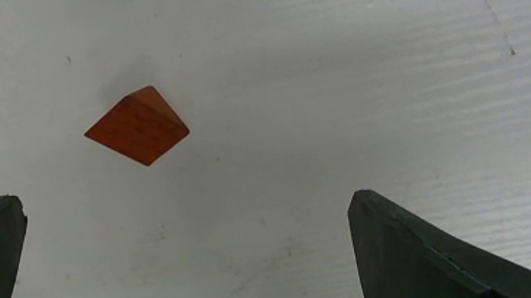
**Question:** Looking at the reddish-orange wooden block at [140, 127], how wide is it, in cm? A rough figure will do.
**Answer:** That'd be about 3cm.

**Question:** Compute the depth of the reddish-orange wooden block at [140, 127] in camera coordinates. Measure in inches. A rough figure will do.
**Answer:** 10in from the camera.

